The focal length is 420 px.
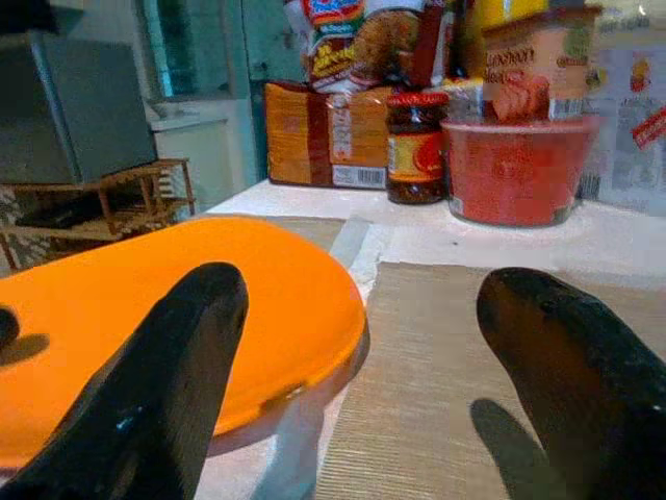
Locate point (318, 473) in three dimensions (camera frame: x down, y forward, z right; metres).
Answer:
(0.077, 0.139, -0.005)

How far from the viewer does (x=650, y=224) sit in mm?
352

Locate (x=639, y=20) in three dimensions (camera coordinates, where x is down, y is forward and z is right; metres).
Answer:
(-0.182, 0.335, 0.249)

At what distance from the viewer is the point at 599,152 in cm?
39.9

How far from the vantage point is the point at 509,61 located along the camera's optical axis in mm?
340

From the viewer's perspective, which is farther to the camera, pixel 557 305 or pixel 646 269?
pixel 646 269

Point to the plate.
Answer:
(125, 286)

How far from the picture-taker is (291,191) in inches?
20.54

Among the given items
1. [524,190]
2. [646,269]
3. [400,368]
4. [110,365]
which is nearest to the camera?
[110,365]

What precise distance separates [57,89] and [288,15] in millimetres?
1131

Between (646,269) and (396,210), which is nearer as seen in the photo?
(646,269)

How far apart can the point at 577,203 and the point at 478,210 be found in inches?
5.11

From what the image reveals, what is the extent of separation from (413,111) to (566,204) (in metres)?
0.17

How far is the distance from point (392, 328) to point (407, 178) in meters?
0.24

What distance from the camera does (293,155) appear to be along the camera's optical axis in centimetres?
52.4

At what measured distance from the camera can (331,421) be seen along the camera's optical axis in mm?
160

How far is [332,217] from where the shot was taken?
41.5cm

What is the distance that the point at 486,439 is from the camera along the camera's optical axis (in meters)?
0.15
